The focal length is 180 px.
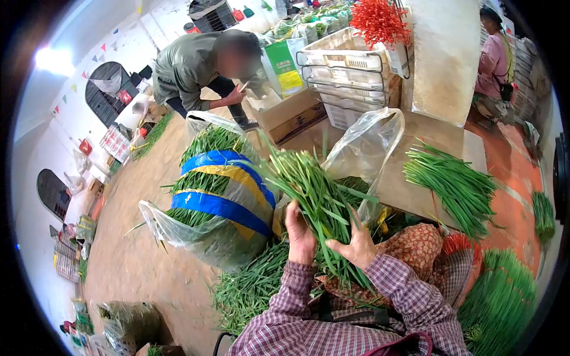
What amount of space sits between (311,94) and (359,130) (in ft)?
2.284

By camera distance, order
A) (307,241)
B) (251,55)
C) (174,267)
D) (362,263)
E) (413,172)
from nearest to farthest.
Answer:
(362,263), (307,241), (413,172), (251,55), (174,267)

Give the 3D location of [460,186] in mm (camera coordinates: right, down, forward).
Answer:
(512, 23, 365)

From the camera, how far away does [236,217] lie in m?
0.602

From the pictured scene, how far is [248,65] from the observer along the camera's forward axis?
854mm

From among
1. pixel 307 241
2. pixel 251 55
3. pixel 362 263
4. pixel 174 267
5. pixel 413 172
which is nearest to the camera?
pixel 362 263

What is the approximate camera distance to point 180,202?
58.5 cm

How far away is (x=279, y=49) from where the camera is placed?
1052mm

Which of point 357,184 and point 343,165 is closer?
point 343,165

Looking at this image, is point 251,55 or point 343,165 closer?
point 343,165

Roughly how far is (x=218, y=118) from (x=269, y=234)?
54.2cm

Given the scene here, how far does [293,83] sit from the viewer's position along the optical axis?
1.179 metres

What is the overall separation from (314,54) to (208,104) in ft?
2.255

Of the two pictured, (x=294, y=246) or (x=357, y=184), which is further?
(x=357, y=184)

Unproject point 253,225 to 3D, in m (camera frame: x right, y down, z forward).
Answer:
(-0.143, 0.182, 0.697)

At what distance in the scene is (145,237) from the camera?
1.355 meters

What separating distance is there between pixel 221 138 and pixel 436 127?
90.2 centimetres

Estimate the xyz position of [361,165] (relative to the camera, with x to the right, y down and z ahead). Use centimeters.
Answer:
(28.5, -5.4, 69.0)

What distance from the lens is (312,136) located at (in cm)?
124.7

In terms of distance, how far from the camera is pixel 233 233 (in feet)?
1.902

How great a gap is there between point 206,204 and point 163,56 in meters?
1.023

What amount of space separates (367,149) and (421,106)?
1.128 feet

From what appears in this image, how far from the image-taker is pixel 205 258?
24.58 inches
